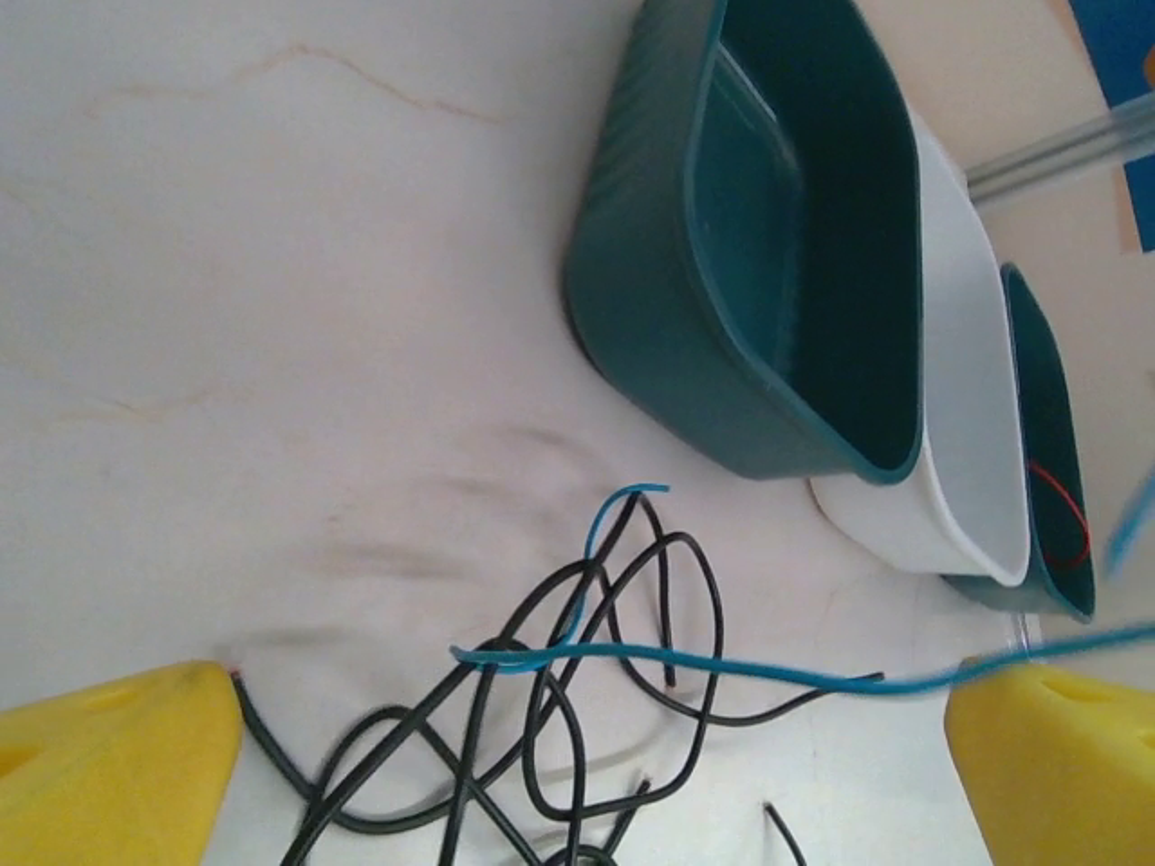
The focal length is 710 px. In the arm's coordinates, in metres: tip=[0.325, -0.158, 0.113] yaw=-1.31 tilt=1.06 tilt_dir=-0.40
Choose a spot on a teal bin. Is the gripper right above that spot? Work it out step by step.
Teal bin: at (744, 269)
Where the gripper would land: (272, 684)
Gap right in the picture ≈ 0.200 m
Gap up in the picture ≈ 0.183 m
Picture right, in the arm's axes = (cos(yaw), sin(yaw)) = (cos(-1.31), sin(-1.31)) = (0.258, -0.966)
Picture up, in the arm's axes = (-sin(yaw), cos(yaw)) = (0.966, 0.258)
Move = gap right * picture right + gap up * picture up = 0.200 * (0.258, -0.966) + 0.183 * (0.966, 0.258) = (0.228, -0.146) m
New position = tip + move = (0.325, -0.158) + (0.228, -0.146) = (0.553, -0.304) m
Length of the move = sqrt(0.228^2 + (-0.146)^2) = 0.271 m
Lined up (within 0.02 m)? 0.271 >= 0.02, so no
